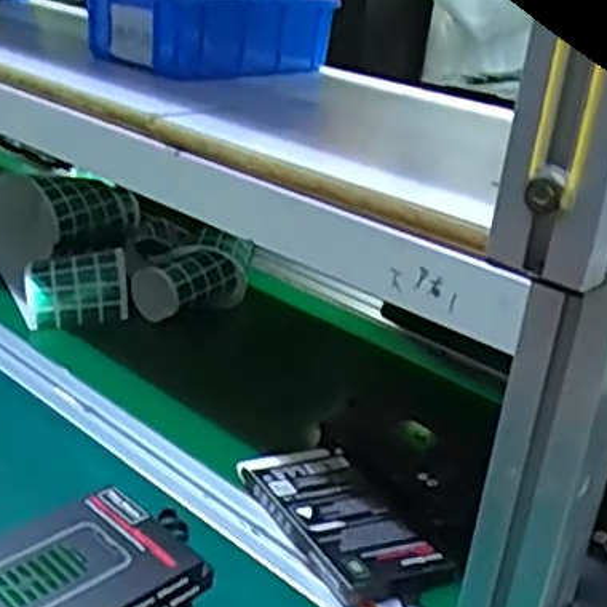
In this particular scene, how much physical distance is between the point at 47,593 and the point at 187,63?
43.3 cm

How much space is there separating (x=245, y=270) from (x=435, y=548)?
1.313ft

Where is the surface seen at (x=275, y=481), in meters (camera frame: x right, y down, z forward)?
(-0.019, 0.118, 0.588)

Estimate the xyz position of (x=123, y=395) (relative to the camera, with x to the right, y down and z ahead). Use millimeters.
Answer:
(-164, 84, 809)

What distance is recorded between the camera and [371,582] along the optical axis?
51.2cm

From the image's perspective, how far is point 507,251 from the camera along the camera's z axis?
32.6 cm

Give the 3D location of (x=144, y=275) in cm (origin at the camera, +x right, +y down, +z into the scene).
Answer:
(-14.5, -2.5, 80.9)

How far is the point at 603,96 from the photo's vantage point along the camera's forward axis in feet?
0.948

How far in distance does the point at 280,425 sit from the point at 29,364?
222 millimetres

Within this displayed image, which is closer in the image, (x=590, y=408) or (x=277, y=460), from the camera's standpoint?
(x=590, y=408)

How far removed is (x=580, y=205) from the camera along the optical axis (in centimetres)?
30.1

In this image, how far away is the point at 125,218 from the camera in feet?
3.239

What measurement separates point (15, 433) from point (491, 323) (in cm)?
41.7

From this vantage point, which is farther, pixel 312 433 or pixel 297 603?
pixel 312 433

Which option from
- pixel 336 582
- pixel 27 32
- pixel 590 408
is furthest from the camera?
pixel 27 32

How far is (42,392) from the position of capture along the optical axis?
675 millimetres

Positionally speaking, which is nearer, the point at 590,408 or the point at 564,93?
the point at 564,93

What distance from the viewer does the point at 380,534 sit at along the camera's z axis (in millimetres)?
550

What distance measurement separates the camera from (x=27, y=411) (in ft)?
2.267

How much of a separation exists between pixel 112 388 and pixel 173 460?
0.201 metres

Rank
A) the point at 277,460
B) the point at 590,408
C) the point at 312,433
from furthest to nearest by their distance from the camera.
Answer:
1. the point at 312,433
2. the point at 277,460
3. the point at 590,408

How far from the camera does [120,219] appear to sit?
3.217 feet

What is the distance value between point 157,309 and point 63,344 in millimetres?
89
